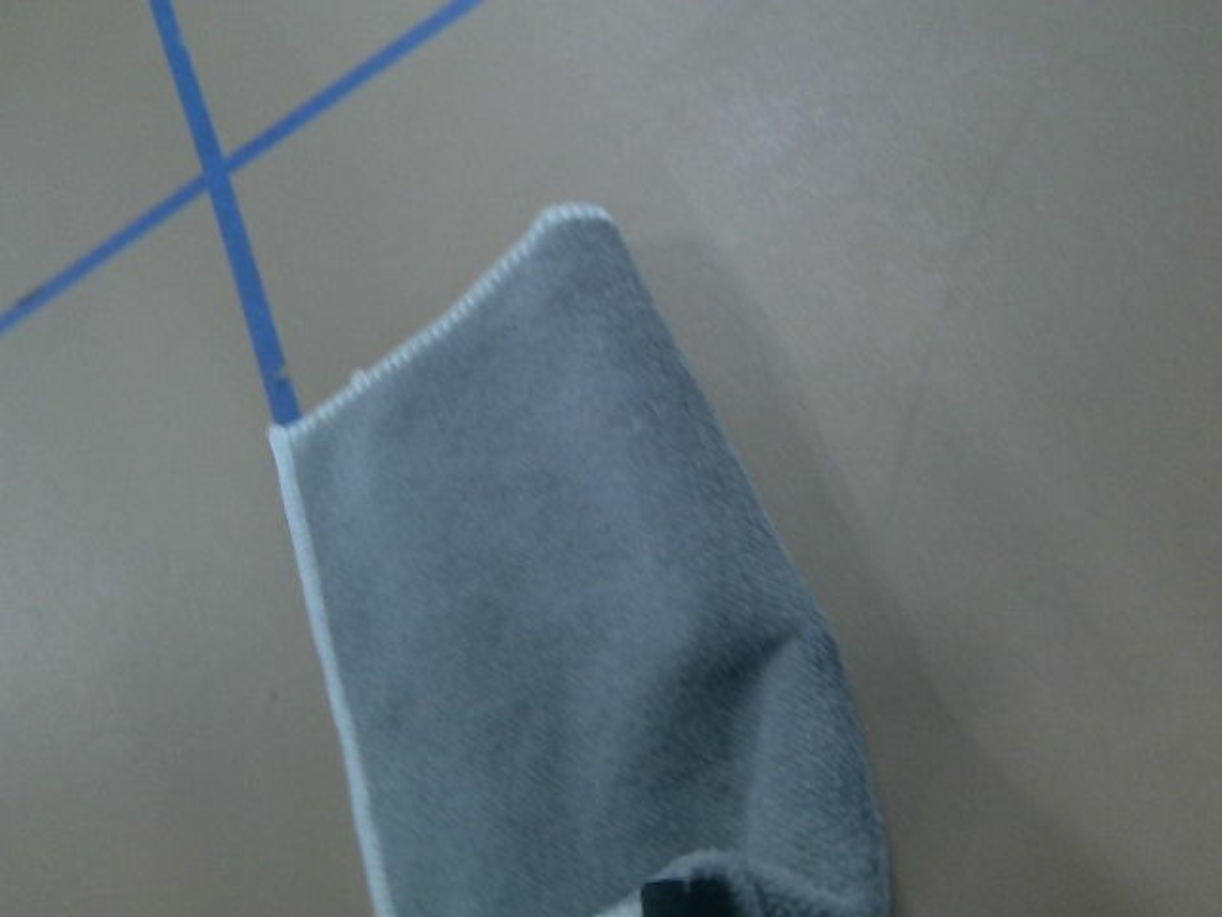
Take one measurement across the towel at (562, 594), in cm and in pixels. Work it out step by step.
Real size ≈ 13.2 cm
Opposite edges: (318, 649), (781, 546)
Size in the image = √((781 - 318)² + (649 - 546)²) = 474 px
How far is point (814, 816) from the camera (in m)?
0.186
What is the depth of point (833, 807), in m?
0.187
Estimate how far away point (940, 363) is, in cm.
22.2
